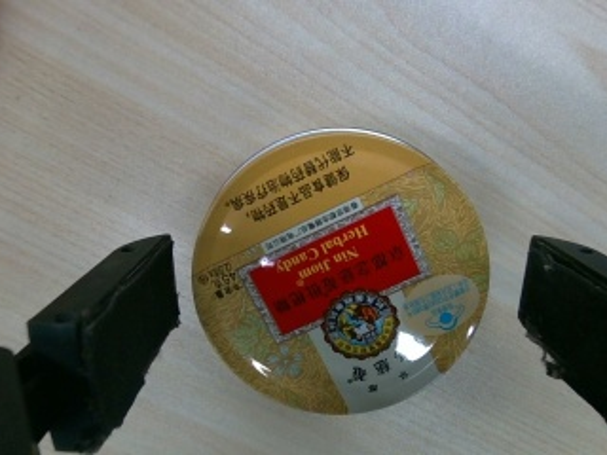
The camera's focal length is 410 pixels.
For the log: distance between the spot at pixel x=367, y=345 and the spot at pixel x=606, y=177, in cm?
I'd say 8.4cm.

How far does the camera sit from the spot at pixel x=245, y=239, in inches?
It's about 3.7in away.

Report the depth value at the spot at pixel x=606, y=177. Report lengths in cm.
Somewhere near 11.4cm.

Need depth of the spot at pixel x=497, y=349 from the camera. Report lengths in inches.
4.9in, roughly.

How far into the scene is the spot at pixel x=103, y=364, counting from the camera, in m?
The depth is 0.065m.

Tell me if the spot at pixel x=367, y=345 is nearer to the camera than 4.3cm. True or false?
False.

